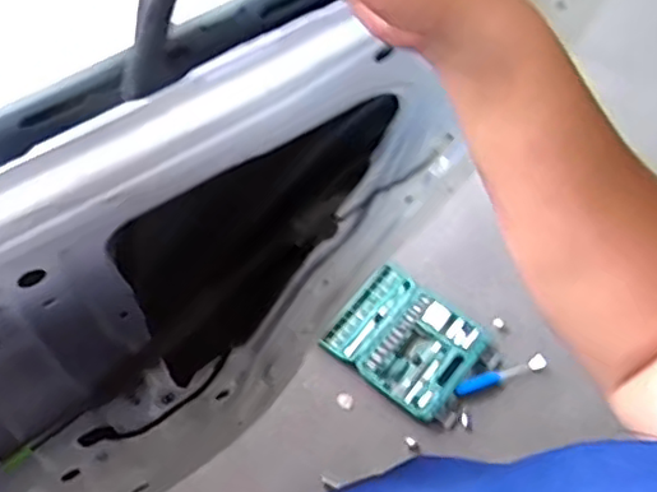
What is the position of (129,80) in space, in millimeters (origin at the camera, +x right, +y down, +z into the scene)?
(-111, -92, 417)

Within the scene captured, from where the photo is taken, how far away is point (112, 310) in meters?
0.621

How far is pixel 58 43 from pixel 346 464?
100.3 cm

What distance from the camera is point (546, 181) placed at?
371 mm

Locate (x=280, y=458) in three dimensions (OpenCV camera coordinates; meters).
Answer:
(-0.098, 0.430, 1.502)

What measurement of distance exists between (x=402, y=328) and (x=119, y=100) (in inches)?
47.92

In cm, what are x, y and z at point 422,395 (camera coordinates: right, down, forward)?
(19.1, 30.4, 150.0)

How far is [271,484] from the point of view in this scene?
4.899ft

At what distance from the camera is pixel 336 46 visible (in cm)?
43.3

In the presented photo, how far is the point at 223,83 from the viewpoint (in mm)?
432

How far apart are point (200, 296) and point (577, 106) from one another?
42.1 centimetres

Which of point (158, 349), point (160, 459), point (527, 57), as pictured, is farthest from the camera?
point (160, 459)

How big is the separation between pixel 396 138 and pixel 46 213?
0.297m

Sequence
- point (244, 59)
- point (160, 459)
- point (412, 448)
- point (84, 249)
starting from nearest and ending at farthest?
point (244, 59) → point (84, 249) → point (160, 459) → point (412, 448)

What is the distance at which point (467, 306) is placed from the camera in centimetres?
158.2

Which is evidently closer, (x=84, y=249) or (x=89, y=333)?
(x=84, y=249)

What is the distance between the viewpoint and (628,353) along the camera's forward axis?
0.404 m

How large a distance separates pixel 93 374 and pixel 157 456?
335mm

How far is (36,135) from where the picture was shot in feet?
1.411

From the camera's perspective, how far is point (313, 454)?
1.503 metres

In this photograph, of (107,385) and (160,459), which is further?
(160,459)

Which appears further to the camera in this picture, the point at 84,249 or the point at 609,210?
the point at 84,249

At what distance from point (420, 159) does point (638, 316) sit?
30.4cm
